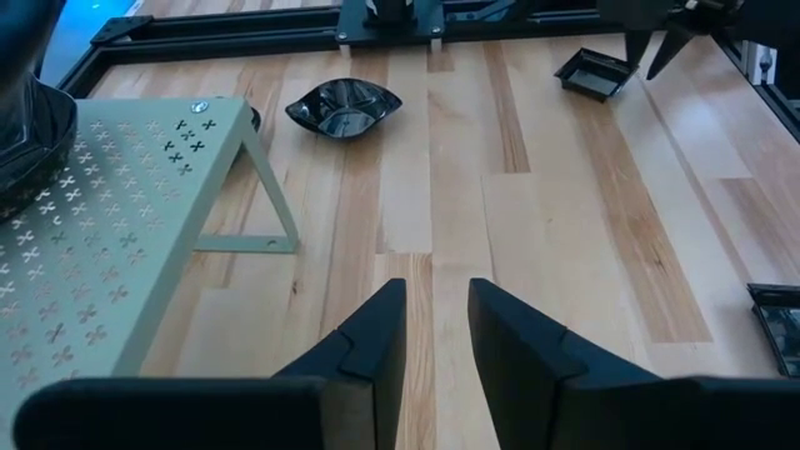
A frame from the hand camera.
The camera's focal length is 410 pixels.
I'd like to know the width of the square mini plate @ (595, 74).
roughly 60 mm
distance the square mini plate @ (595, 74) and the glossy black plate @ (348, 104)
roughly 254 mm
